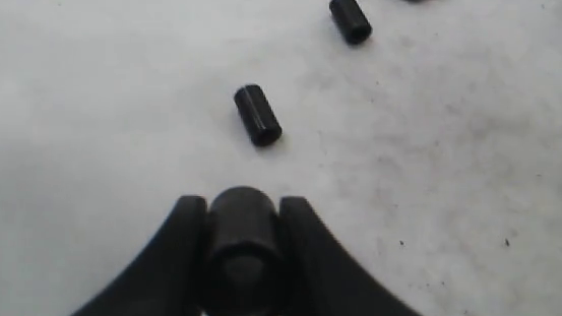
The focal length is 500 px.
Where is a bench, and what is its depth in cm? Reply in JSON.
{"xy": [71, 77], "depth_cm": 32.7}
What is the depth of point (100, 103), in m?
0.311
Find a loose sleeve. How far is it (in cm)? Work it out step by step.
Position in the image: (257, 115)
Endpoints: (242, 86), (271, 144)
Span in the image = √((271 - 242)² + (144 - 86)²) = 65 px
True span ≈ 3.9 cm
Depth = focal length × true span / span in the image = 500 × 3.9 / 65 = 30.0 cm
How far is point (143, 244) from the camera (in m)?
0.247
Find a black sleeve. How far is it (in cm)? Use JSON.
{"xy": [242, 265], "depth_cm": 9.4}
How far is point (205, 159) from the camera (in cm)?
27.8
